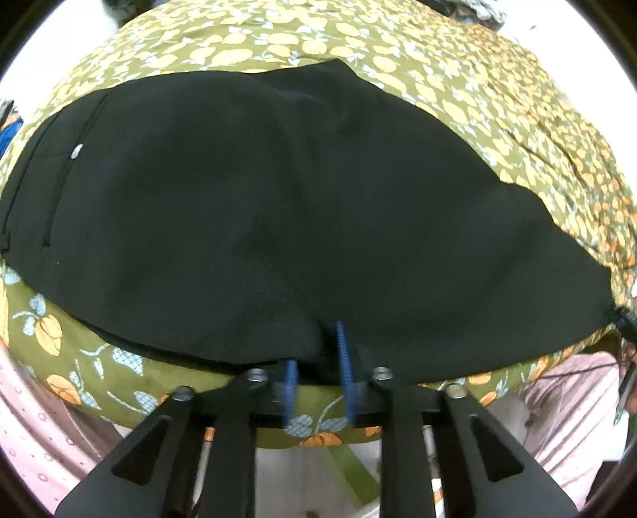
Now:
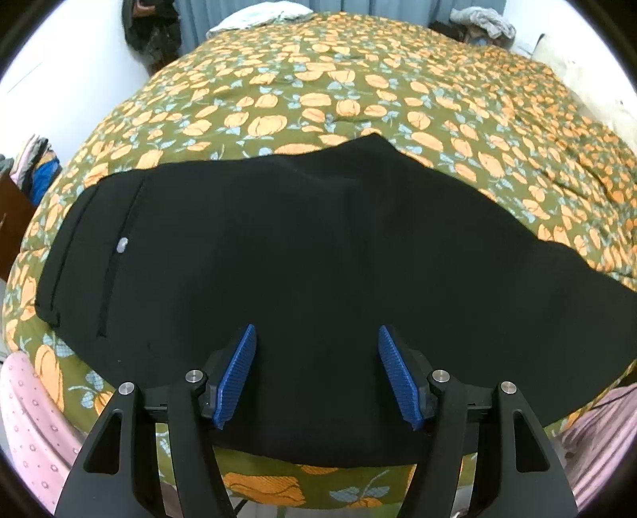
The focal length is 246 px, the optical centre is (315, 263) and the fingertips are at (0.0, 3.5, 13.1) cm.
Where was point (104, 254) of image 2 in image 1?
[59, 163]
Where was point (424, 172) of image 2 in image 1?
[382, 96]
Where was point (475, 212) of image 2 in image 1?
[433, 141]
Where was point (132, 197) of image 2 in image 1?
[92, 111]
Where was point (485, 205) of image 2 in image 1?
[443, 135]
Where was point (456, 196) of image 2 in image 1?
[415, 124]
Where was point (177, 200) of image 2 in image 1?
[132, 107]
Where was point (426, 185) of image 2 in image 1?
[384, 109]
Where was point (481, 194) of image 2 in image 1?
[440, 123]
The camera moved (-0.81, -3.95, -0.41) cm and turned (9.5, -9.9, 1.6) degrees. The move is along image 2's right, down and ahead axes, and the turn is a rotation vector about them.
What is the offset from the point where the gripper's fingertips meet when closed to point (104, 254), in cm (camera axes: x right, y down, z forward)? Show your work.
Match in image 1: (59, 163)
Lens distortion: too large to triangulate
Depth by eye ≈ 13.1 cm
Right of the camera ≈ -15.5 cm
Down from the camera ≈ -0.7 cm
Offset = (right, down, depth) − fingertips = (-15.5, -0.7, 13.1) − (0.0, 3.5, 13.1) = (-15.5, -4.2, 0.0) cm
Is that point where the fingertips would close? no
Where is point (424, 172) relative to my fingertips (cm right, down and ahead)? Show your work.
Match in image 1: (382, 96)
Lens distortion: too large to triangulate
Depth by eye ≈ 17.9 cm
Right of the camera ≈ 9.0 cm
Down from the camera ≈ -7.5 cm
Offset = (right, down, depth) − fingertips = (9.0, -7.5, 17.9) − (0.0, 3.5, 13.1) = (9.0, -11.0, 4.8) cm
Is that point where the fingertips would close? no
